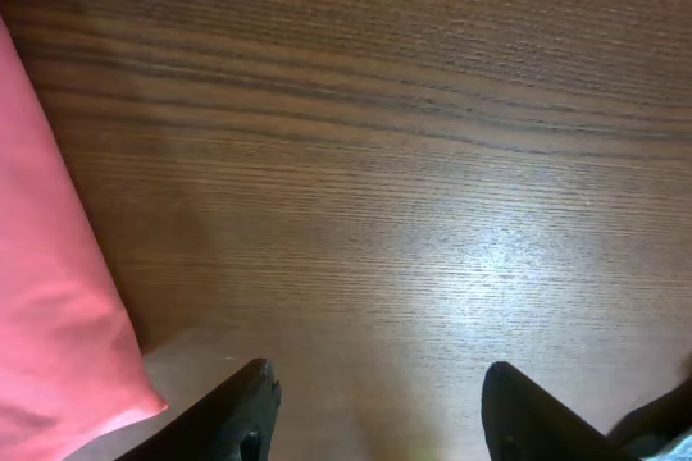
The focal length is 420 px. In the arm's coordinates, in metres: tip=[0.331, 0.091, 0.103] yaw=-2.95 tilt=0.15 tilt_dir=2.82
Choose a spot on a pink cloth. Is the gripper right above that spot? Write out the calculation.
Pink cloth: at (62, 389)
Going straight down, the gripper lands at: (348, 189)
Gap right in the picture: about -0.117 m
Gap up in the picture: about -0.056 m
Picture right, in the arm's axes = (cos(yaw), sin(yaw)) = (cos(-2.95), sin(-2.95)) = (-0.982, -0.190)
Picture up, in the arm's axes = (-sin(yaw), cos(yaw)) = (0.190, -0.982)
Move = gap right * picture right + gap up * picture up = -0.117 * (-0.982, -0.190) + (-0.056) * (0.190, -0.982) = (0.104, 0.077) m
New position = tip + move = (0.331, 0.091) + (0.104, 0.077) = (0.435, 0.168) m
Distance to move = sqrt(0.104^2 + 0.077^2) = 0.129 m
Lined up (within 0.02 m)? 0.129 >= 0.02, so no
